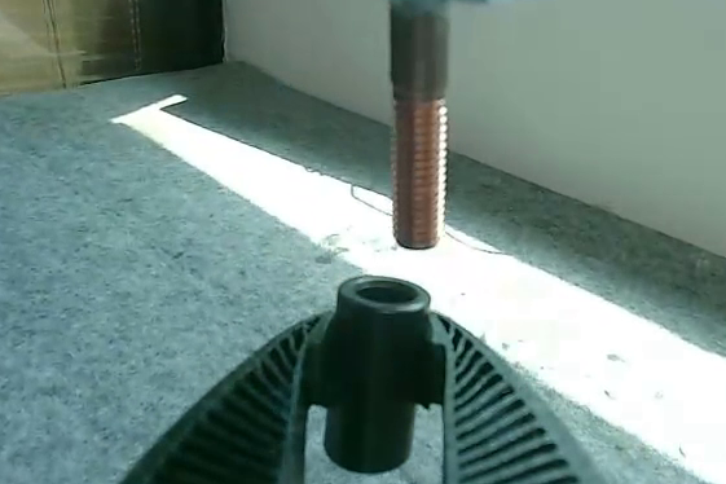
**Quick one: depth of the black-sleeved copper bolt?**
Looks like 9.4 cm.

**What's your best estimate of how long the black-sleeved copper bolt is?**
4.2 cm end to end.

